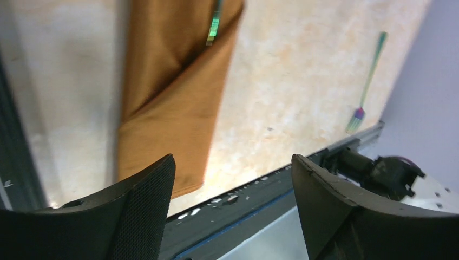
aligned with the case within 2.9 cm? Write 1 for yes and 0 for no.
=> 0
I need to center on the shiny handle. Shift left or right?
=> left
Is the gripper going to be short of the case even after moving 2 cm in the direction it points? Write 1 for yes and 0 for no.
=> 1
